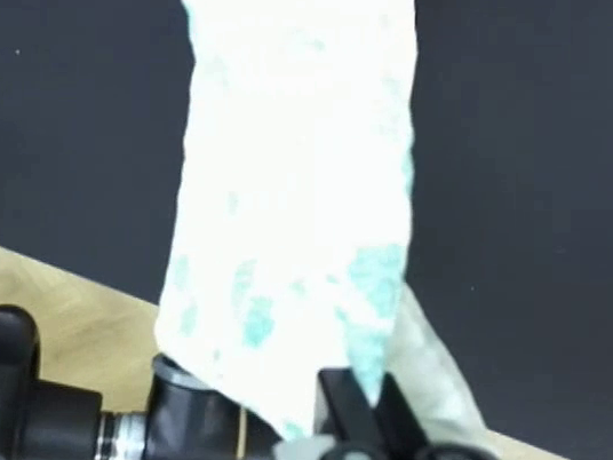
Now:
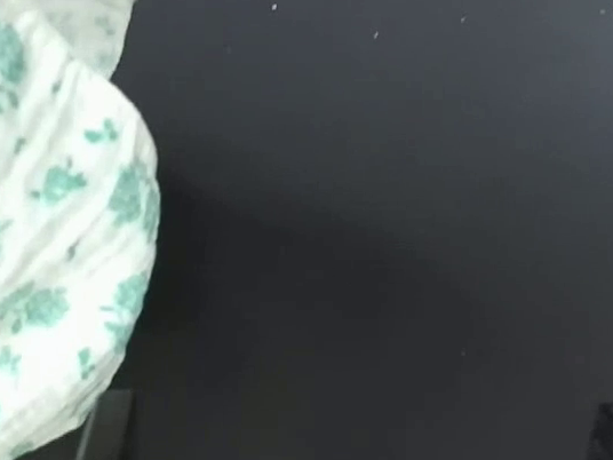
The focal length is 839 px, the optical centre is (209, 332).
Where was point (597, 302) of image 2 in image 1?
out of view
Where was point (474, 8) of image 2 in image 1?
out of view
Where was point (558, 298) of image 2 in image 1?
out of view
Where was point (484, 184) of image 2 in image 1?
out of view
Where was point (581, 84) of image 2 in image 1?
out of view
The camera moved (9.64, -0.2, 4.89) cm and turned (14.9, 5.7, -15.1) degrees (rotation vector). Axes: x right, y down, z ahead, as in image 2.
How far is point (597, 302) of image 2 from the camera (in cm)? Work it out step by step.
Match in image 1: out of view, so can't triangulate
Depth ≈ 33.4 cm
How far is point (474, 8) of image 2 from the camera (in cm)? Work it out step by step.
Match in image 1: out of view, so can't triangulate
Depth ≈ 33.6 cm
